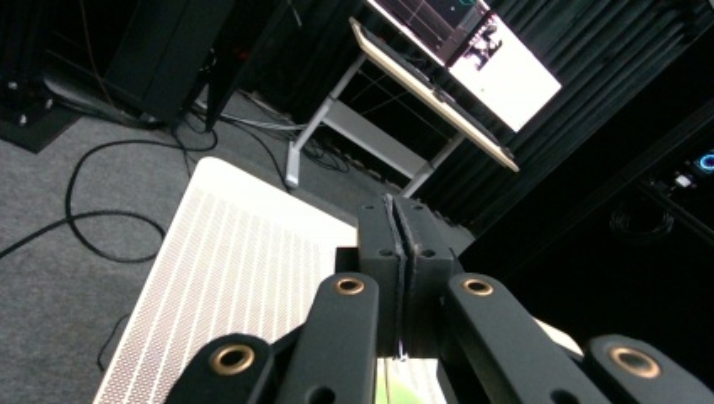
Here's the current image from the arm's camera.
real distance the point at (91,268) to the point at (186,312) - 86cm
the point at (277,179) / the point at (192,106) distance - 52cm
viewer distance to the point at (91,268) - 93cm
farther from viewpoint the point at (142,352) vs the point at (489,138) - The point at (489,138)
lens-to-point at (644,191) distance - 150cm
